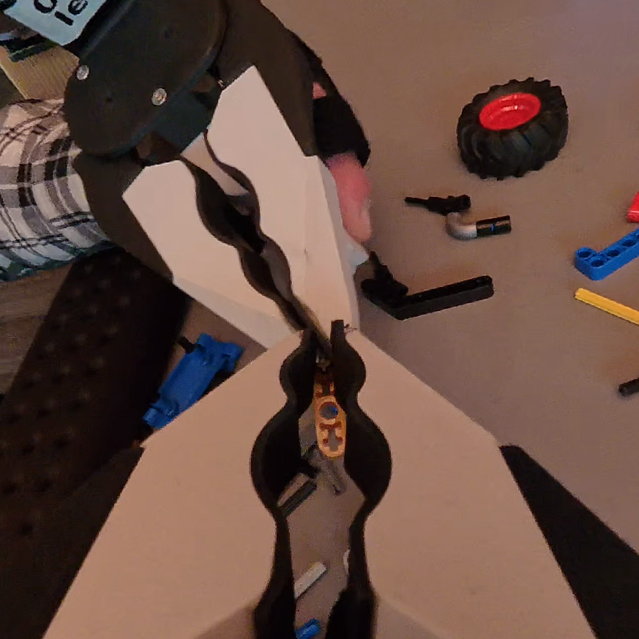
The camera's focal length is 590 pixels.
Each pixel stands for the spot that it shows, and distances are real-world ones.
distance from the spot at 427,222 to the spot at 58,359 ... 0.216 m
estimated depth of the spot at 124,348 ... 0.312 m
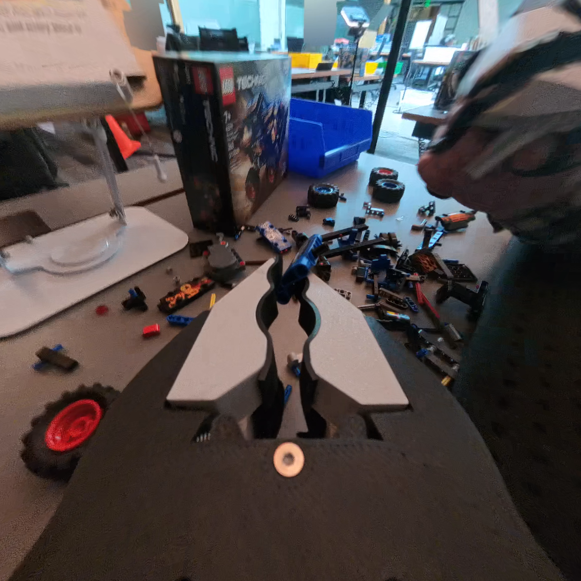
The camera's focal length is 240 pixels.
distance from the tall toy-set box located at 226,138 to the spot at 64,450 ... 0.310 m
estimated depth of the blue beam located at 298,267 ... 0.117 m
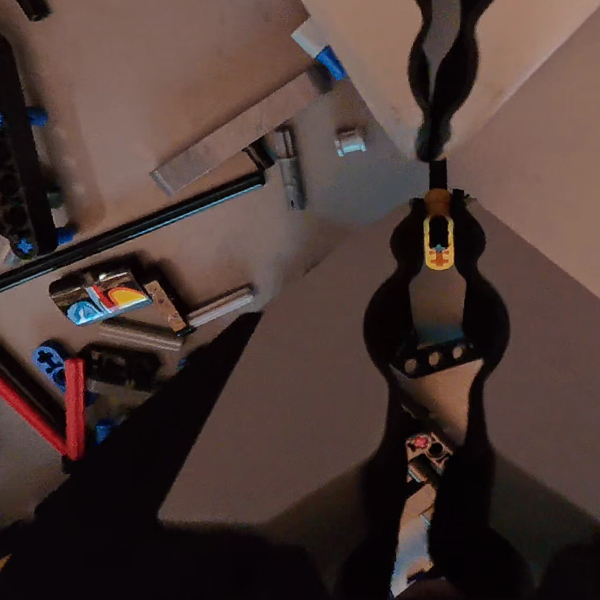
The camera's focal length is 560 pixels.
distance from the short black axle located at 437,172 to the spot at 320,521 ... 0.097 m
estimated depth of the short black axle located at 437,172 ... 0.140 m
